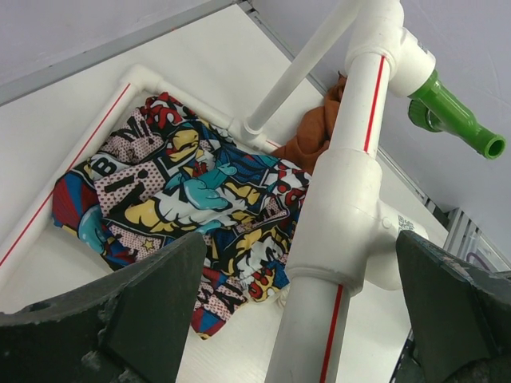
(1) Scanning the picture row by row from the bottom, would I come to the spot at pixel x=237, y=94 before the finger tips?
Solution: No.
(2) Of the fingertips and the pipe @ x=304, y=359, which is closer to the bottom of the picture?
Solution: The pipe @ x=304, y=359 is closer to the bottom edge than the fingertips.
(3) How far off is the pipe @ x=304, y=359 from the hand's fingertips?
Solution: The distance from the fingertips to the pipe @ x=304, y=359 is 49 millimeters.
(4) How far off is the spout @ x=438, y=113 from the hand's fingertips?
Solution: The distance from the fingertips to the spout @ x=438, y=113 is 184 millimeters.
